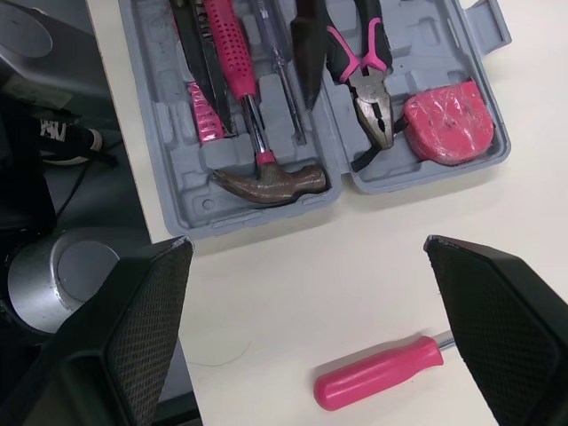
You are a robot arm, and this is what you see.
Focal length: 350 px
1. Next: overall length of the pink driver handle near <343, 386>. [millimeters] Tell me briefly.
The span of the pink driver handle near <343, 386> along its longest direction is 87 millimeters.
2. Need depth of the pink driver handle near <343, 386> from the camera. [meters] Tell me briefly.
The pink driver handle near <343, 386> is at a depth of 0.214 meters.
